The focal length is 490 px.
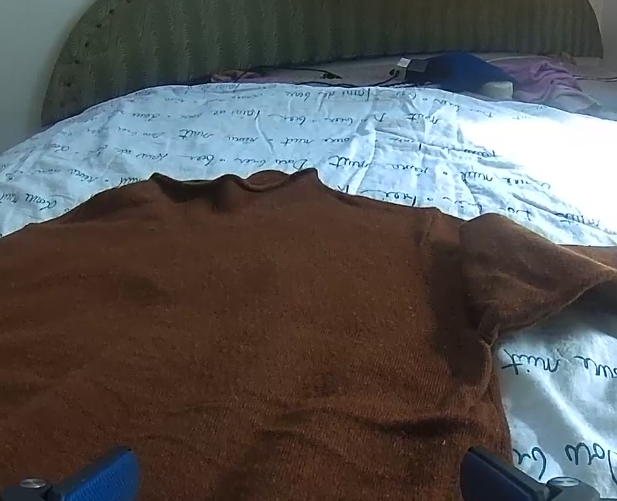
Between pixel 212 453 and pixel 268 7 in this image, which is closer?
pixel 212 453

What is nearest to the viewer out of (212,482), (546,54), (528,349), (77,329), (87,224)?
(212,482)

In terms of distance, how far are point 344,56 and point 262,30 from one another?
26.2 cm

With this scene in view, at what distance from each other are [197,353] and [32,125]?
1.059 meters

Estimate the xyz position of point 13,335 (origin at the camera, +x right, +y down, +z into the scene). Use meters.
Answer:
(-0.192, 0.049, 0.280)

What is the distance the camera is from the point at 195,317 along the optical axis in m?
0.293

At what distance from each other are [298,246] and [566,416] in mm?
218

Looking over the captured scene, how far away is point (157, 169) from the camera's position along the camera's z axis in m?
0.525

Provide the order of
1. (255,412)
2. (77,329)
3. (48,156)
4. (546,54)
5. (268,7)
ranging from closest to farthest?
(255,412) → (77,329) → (48,156) → (268,7) → (546,54)

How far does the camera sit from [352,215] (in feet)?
1.306

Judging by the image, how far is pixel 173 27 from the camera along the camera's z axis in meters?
1.083

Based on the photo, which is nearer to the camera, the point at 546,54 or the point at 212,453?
the point at 212,453

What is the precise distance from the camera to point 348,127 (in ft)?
1.970

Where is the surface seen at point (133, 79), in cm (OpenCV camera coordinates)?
(-40.7, -42.1, 109.0)

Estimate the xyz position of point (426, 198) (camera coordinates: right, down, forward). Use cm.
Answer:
(10.5, -4.8, 43.5)

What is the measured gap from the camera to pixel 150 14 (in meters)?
1.044

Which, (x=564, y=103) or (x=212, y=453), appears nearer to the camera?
(x=212, y=453)

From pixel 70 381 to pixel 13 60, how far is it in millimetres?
1062

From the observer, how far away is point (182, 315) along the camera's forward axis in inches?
11.63

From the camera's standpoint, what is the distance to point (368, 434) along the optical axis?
0.686 ft

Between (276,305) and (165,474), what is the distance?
13.2 cm

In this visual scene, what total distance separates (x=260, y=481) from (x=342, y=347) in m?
0.097

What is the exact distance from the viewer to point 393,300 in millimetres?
301
